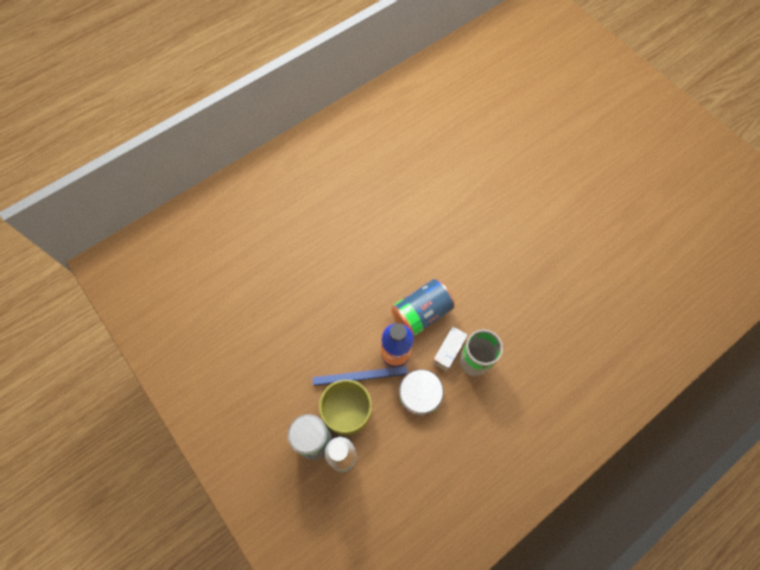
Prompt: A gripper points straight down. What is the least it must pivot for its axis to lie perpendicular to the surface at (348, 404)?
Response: 0 deg

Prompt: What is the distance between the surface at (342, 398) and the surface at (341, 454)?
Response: 18.9 centimeters

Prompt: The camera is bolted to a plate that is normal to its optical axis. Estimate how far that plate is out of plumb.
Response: 68 deg

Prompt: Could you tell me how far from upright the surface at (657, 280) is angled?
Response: 90 deg

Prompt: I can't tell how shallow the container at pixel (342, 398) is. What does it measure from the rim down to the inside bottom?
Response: 5.3 centimeters

